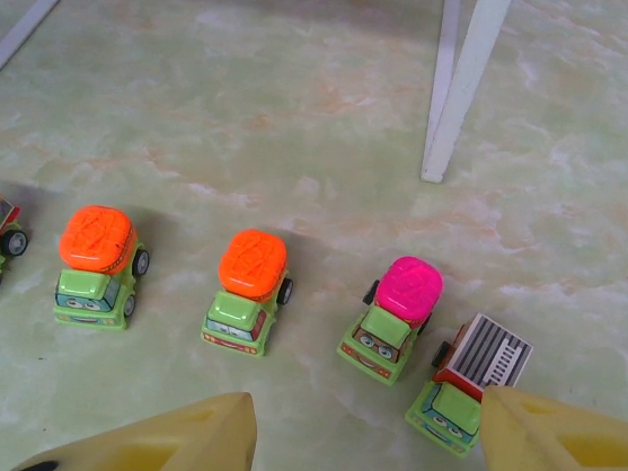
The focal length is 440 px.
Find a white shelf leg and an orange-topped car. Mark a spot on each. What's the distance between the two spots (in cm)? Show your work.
White shelf leg: pixel (465, 76), depth ≈ 18.6 cm
Orange-topped car: pixel (97, 266), depth ≈ 18.4 cm
Gap across the image ≈ 17.5 cm
Depth gap = 18.6 - 18.4 = 0.2 cm
Distance = sqrt(gap across the image^2 + depth gap^2) = sqrt(17.5^2 + 0.2^2) = 17.5 cm
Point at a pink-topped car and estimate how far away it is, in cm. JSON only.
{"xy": [394, 318], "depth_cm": 18.4}
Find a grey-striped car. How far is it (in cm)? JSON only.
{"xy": [476, 378], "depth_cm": 16.9}
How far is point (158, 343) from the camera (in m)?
0.201
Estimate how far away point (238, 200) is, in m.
0.242
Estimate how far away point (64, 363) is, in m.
0.194
